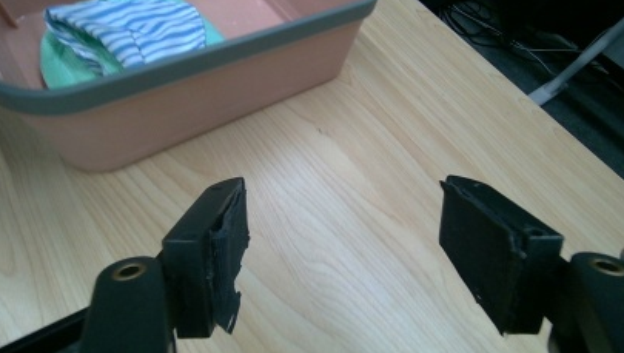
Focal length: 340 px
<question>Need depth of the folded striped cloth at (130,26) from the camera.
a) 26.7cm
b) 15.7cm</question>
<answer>a) 26.7cm</answer>
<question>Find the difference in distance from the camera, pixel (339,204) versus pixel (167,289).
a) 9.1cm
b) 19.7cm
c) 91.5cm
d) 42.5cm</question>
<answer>b) 19.7cm</answer>
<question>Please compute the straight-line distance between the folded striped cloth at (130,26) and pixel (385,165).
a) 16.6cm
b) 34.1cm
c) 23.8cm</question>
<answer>c) 23.8cm</answer>
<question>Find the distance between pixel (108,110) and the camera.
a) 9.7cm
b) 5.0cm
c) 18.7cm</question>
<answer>c) 18.7cm</answer>
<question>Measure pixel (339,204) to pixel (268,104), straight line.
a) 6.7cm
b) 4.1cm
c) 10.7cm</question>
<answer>c) 10.7cm</answer>
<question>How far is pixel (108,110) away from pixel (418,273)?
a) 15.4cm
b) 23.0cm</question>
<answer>b) 23.0cm</answer>
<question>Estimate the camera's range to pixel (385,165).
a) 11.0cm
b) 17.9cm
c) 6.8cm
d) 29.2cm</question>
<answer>d) 29.2cm</answer>
